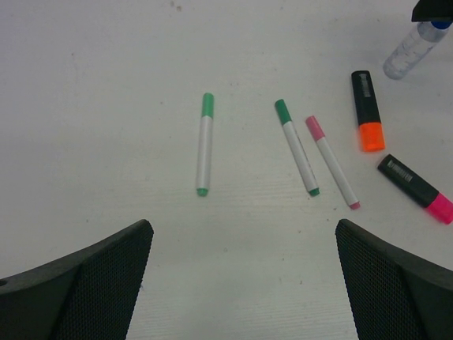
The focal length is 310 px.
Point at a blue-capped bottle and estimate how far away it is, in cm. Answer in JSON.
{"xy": [427, 35], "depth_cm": 32.1}
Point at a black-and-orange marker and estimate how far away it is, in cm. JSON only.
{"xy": [367, 110], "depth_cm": 37.3}
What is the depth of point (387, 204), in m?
0.367
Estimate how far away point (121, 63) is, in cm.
37.2
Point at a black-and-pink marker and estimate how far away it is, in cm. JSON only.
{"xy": [407, 181], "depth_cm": 36.0}
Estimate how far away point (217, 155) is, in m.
0.361
